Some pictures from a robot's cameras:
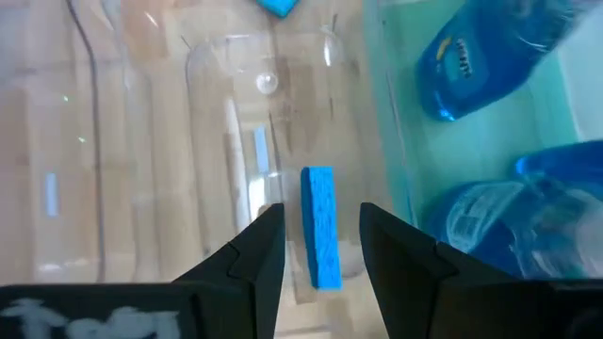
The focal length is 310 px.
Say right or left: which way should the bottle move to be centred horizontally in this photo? left
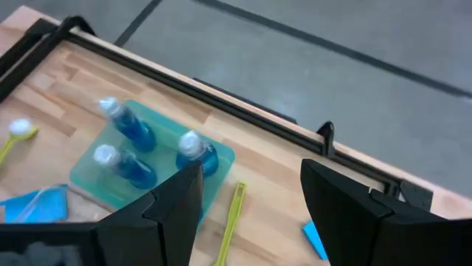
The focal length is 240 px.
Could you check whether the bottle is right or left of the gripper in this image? left
